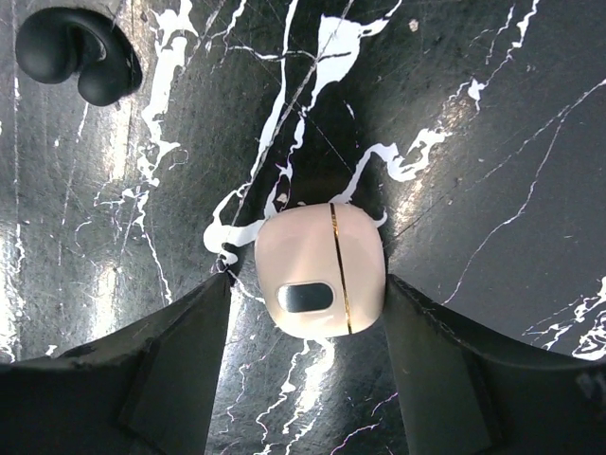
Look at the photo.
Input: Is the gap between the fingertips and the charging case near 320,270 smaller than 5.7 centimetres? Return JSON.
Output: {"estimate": true}
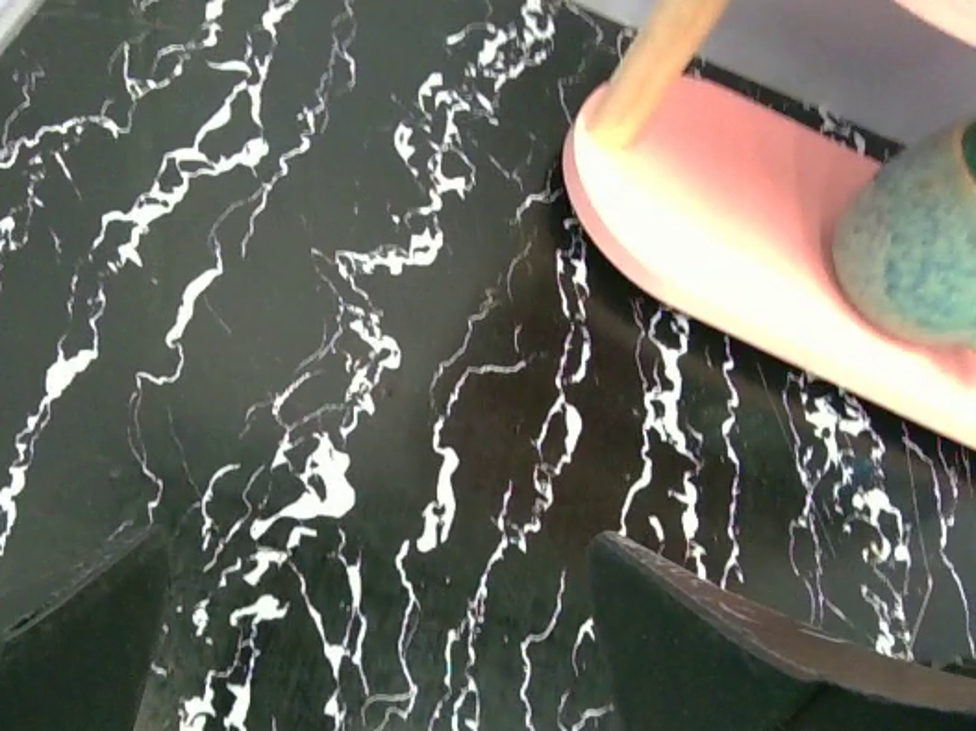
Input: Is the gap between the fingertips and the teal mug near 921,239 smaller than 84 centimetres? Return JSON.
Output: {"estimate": true}
